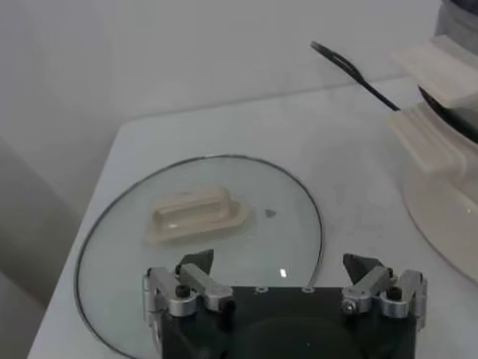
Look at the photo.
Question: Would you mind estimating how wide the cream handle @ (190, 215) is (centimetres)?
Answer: 4.5 centimetres

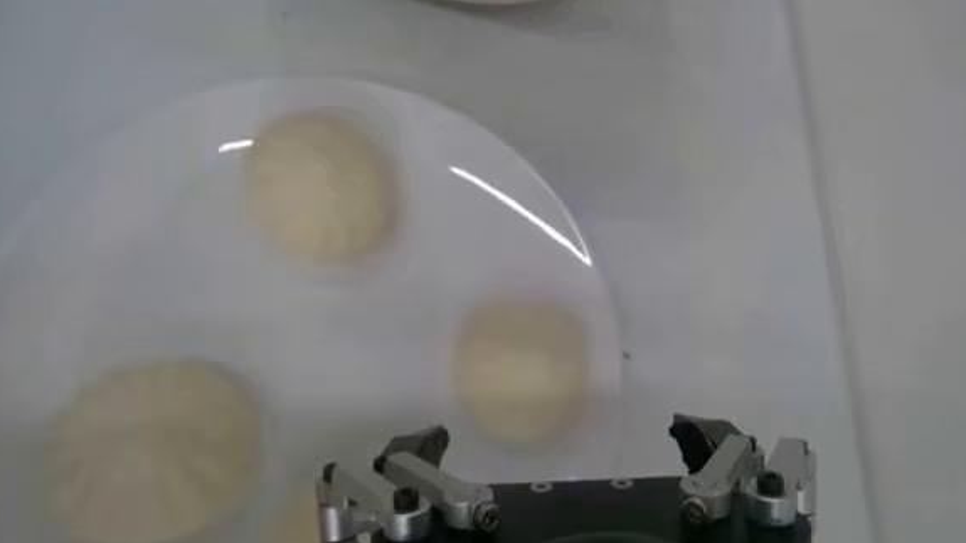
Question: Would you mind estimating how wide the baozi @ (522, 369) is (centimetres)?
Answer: 8.8 centimetres

